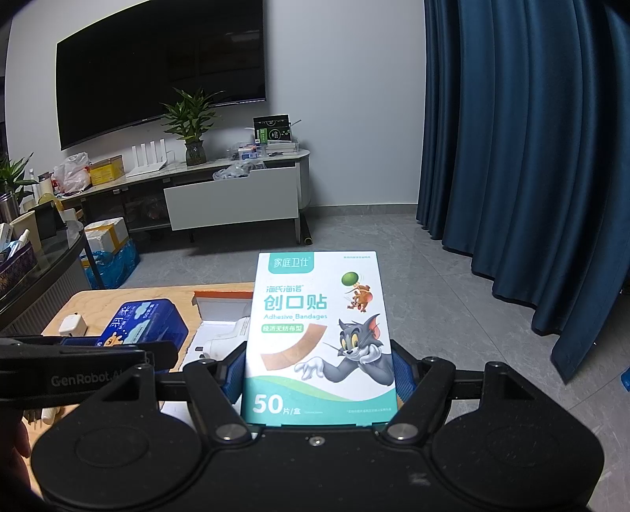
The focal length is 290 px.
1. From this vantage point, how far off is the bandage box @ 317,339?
12.4cm
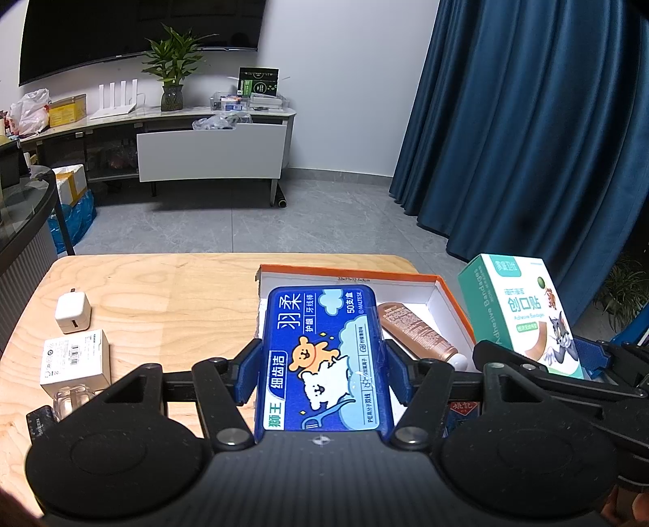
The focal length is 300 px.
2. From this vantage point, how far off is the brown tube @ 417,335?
31.7cm
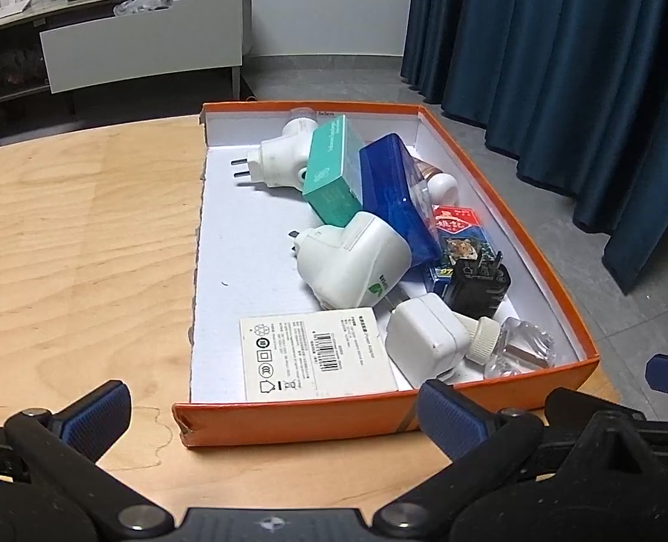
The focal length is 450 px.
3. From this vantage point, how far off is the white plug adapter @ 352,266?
25.4cm
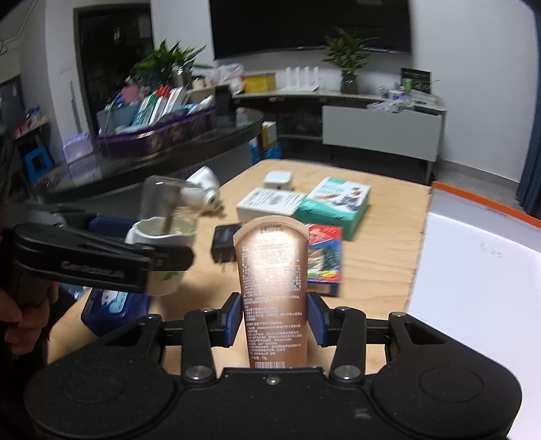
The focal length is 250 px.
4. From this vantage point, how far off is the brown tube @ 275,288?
12.2cm
